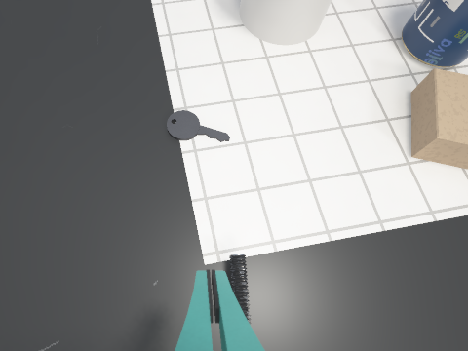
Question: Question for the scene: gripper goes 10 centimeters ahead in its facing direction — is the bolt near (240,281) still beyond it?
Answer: No.

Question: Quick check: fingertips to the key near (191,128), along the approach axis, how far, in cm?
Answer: 14.0 centimeters.

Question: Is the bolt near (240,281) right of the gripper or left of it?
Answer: Right.

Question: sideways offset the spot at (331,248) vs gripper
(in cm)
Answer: Right 8.0 centimeters.

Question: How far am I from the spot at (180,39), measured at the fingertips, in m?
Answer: 0.222 meters.

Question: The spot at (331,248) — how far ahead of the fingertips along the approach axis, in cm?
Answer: 10.0 centimeters.

